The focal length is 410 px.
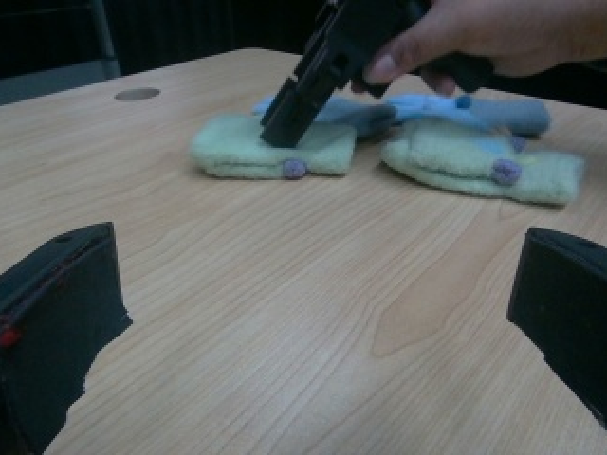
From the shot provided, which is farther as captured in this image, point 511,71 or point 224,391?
point 511,71

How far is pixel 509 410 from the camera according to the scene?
0.144m

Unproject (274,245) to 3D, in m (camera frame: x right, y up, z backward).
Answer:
(-0.016, -0.010, -0.218)

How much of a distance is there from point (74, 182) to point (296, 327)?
0.661ft

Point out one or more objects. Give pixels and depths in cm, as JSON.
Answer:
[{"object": "pale green fleece mitten", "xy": [255, 154], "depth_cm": 27.3}]

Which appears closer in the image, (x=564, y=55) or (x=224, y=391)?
(x=224, y=391)

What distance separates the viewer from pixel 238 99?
42.8cm

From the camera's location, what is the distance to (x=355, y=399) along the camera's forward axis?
0.146 meters

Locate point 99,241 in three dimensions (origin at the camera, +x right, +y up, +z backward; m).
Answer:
(-0.041, -0.003, -0.080)

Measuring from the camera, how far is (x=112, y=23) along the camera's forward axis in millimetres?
1505

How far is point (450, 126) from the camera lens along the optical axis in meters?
0.282

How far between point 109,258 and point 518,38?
24.8 cm

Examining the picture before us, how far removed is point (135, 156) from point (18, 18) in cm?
152.6

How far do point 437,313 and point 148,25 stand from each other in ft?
5.551

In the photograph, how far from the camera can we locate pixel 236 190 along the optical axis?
0.875 feet

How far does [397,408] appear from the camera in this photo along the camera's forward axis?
14.3 cm

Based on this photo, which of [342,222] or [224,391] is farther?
[342,222]

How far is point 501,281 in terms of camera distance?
0.649ft
